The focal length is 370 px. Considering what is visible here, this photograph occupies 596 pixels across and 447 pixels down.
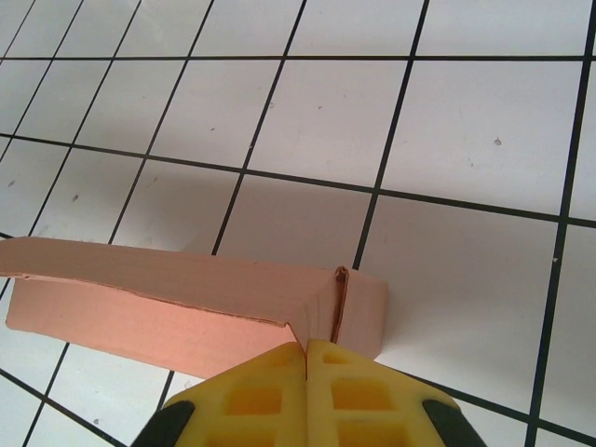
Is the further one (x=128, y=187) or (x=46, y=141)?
(x=46, y=141)

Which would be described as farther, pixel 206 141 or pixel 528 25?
pixel 206 141

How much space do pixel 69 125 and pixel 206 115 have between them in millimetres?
165

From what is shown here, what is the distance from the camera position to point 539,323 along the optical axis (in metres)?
0.179

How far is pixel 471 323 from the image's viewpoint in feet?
0.622

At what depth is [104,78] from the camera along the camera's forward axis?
0.370 meters

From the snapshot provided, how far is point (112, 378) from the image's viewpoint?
256mm

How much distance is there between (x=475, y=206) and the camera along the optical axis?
0.679 ft

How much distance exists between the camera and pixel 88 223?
0.312 m

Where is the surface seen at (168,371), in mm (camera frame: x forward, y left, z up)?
(242, 86, -95)

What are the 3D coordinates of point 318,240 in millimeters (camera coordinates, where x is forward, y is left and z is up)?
(234, -13, -8)

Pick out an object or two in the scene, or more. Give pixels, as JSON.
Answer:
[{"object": "paper box", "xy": [177, 303]}]

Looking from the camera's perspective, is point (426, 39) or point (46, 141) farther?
point (46, 141)

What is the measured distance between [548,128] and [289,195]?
0.518ft

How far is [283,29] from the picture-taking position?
0.302m

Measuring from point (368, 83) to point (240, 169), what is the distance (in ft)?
0.359

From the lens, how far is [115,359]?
0.851ft

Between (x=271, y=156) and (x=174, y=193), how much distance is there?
84 millimetres
